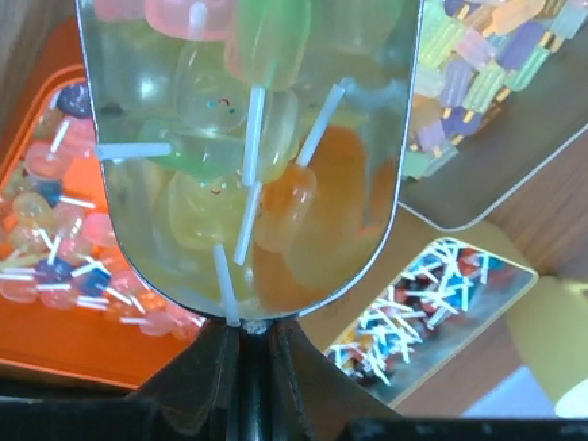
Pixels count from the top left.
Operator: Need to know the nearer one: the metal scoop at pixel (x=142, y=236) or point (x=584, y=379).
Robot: the metal scoop at pixel (x=142, y=236)
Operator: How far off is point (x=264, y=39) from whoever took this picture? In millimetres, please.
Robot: 93 mm
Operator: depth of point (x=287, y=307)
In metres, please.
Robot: 0.114 m
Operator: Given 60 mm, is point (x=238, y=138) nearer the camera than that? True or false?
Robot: false
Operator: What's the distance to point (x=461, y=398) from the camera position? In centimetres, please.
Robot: 60.8 cm
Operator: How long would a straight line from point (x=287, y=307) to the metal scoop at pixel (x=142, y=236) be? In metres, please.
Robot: 0.034 m
